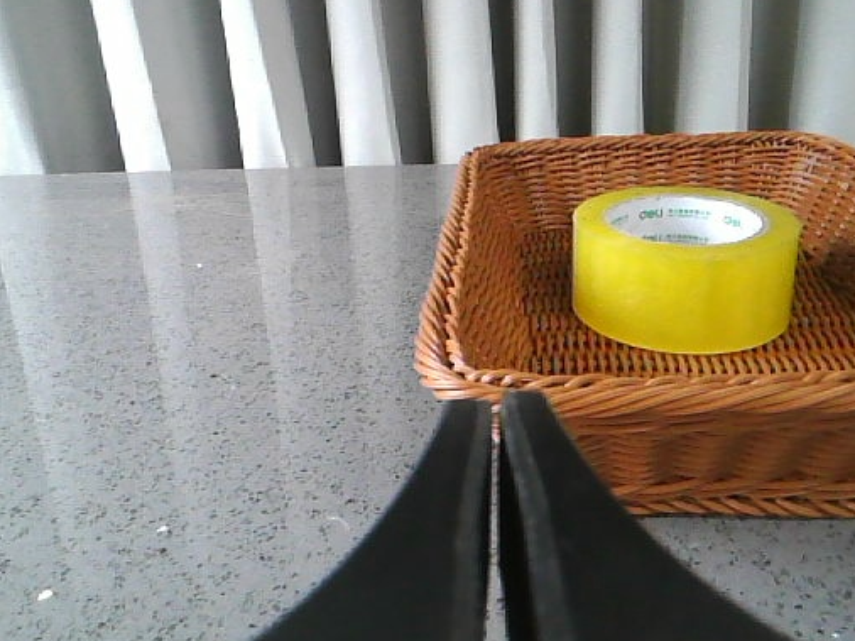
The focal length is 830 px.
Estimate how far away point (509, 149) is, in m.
0.549
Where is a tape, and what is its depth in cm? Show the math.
Position in the image: (685, 269)
Endpoints: (573, 269), (795, 269)
Apparent size = 795 - 573 = 222 px
Real size ≈ 10.7 cm
Depth = focal length * real size / apparent size = 830 * 10.7 / 222 = 40.0 cm
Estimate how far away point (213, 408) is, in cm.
38.7
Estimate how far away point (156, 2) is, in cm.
72.5
